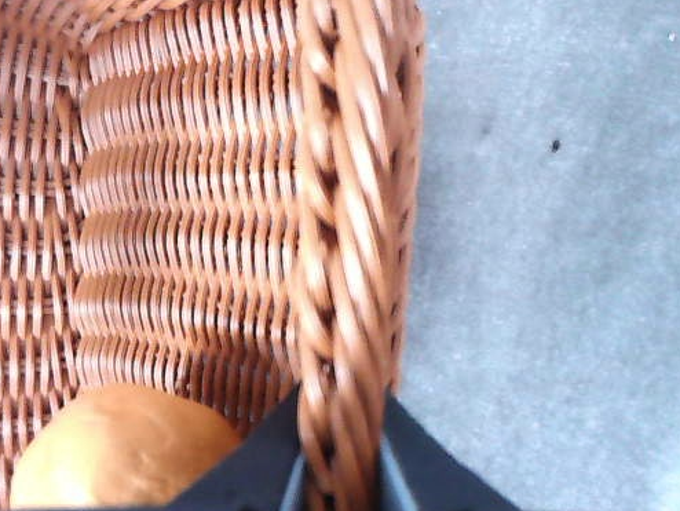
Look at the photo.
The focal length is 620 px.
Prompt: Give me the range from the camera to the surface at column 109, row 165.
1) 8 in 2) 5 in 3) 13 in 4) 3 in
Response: 1

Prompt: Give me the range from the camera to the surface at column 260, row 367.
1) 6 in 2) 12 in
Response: 1

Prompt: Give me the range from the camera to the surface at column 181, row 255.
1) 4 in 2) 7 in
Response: 2

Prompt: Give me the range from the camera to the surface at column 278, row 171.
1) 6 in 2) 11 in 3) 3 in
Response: 1

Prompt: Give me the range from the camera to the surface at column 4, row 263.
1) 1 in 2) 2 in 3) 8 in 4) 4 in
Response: 3

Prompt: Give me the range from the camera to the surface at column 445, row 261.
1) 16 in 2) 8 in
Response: 2

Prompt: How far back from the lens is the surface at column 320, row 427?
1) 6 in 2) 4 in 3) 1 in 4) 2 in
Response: 2

